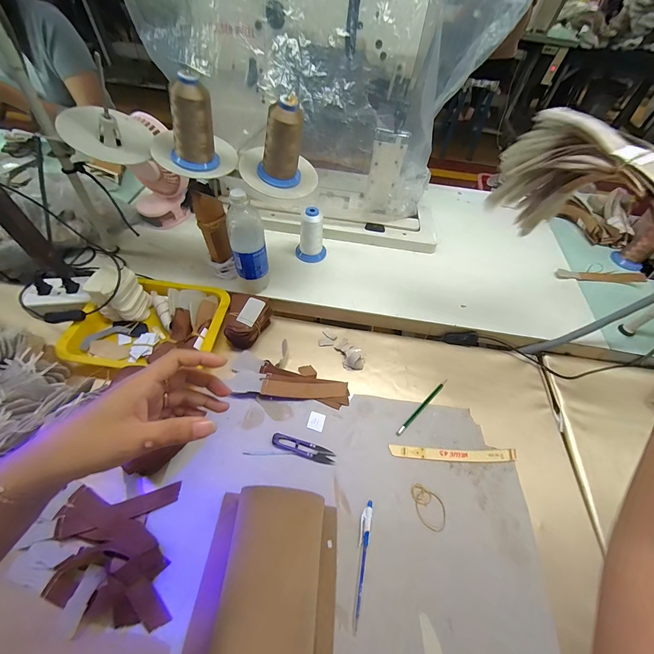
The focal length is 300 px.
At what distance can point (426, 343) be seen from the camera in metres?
0.609

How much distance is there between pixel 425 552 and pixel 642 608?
11.04 inches

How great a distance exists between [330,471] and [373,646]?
0.638ft

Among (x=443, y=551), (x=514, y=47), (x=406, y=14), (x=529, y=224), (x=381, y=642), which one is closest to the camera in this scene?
(x=381, y=642)

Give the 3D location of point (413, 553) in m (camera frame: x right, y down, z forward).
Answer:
(0.118, 0.307, 0.408)

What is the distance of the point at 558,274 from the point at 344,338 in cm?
53.1

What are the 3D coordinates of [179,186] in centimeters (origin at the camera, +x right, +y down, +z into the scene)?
(-32.2, -30.7, 65.7)

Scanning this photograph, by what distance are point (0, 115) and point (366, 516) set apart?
1.489 metres

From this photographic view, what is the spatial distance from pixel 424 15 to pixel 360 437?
2.351 feet

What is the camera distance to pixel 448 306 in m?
0.638

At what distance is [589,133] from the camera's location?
0.349m

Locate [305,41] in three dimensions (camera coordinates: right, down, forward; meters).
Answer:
(-0.038, -0.501, 0.529)

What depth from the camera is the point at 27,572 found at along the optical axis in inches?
14.36

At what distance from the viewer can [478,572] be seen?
397 mm

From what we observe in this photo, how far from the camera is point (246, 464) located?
45.4cm

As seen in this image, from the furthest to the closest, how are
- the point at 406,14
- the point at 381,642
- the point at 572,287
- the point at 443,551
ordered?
1. the point at 572,287
2. the point at 406,14
3. the point at 443,551
4. the point at 381,642

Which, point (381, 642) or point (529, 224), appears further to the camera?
point (529, 224)

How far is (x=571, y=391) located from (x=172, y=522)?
2.298 ft

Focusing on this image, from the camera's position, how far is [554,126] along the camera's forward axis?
0.389m

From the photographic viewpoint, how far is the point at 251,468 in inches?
17.78

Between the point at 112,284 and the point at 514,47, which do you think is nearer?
the point at 112,284

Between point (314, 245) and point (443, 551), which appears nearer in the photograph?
point (443, 551)

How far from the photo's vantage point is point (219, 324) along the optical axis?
0.563m
